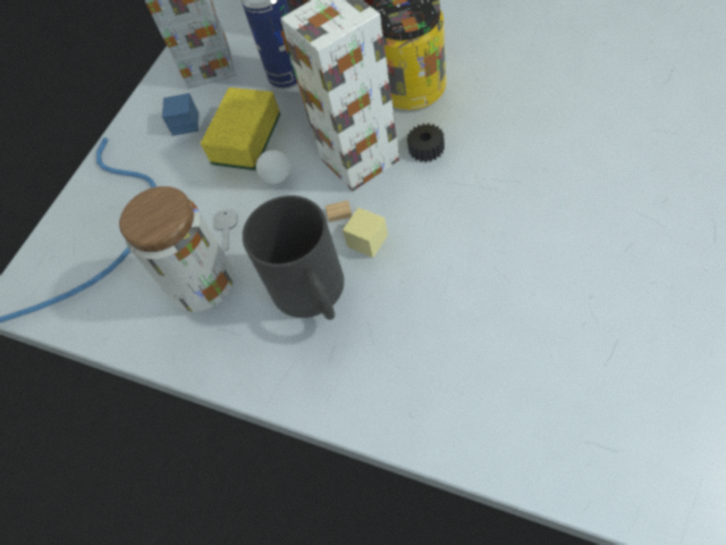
Depth estimate for the ball at [272, 167], please.
=> Roughly 765 millimeters
Camera-to-gear at [425, 142] range?
=> Roughly 770 millimeters
depth of the surface at [621, 118]
=> Roughly 774 millimeters
what depth is the block at [365, 232] at
=> Roughly 699 millimeters
